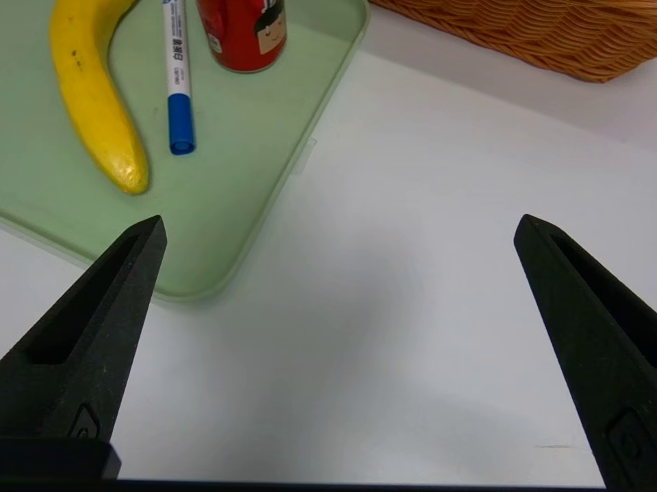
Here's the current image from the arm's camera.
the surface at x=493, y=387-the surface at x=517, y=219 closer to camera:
surface at x=493, y=387
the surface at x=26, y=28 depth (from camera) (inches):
12.6
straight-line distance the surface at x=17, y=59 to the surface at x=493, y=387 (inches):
15.3
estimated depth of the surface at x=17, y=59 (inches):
12.2
